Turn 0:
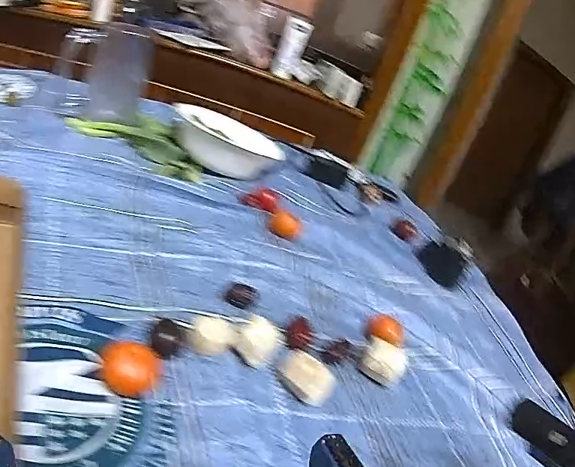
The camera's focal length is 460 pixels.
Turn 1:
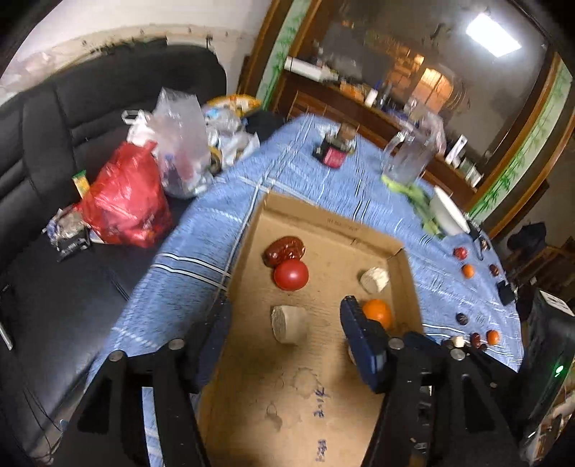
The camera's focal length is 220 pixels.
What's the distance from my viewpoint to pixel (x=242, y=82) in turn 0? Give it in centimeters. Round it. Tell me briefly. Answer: Roughly 110 centimetres.
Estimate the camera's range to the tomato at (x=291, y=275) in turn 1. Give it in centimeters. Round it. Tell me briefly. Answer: It's roughly 20 centimetres from the lens.
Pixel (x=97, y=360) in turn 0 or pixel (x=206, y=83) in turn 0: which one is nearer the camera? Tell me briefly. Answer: That would be pixel (x=97, y=360) in turn 0.
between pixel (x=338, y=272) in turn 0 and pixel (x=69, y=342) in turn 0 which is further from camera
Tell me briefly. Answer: It would be pixel (x=338, y=272) in turn 0.
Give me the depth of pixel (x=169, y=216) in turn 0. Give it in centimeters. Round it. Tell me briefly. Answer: Approximately 43 centimetres.
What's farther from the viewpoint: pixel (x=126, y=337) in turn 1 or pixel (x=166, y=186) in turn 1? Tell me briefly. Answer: I think pixel (x=166, y=186) in turn 1.
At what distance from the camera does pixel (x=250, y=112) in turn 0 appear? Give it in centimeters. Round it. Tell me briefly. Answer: I'd say 114 centimetres.
